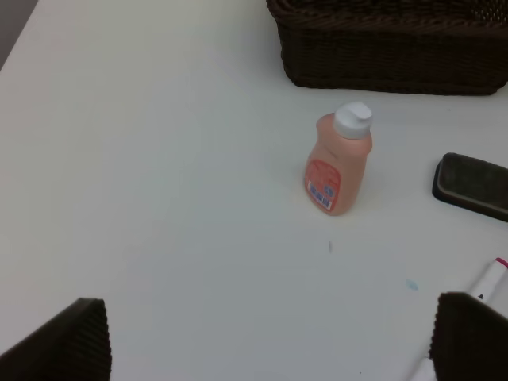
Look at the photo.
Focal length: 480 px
how far is the eraser in front of gripper along the direction its pointing
Options: 301 millimeters | 477 millimeters
301 millimeters
aim check on the pink bottle, tolerance 41 millimeters
Options: Yes | No
No
The dark basket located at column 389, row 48 — how far ahead of the fingertips along the approach axis?
Options: 369 millimeters | 772 millimeters
369 millimeters
Whether the eraser is to the gripper's right.
Options: Yes | No
Yes
How far sideways must you move the gripper to be aligned with the dark basket?
Options: 121 millimeters right | 121 millimeters left
121 millimeters right
how far ahead along the gripper direction is the pink bottle
Options: 244 millimeters | 128 millimeters | 35 millimeters | 67 millimeters
244 millimeters
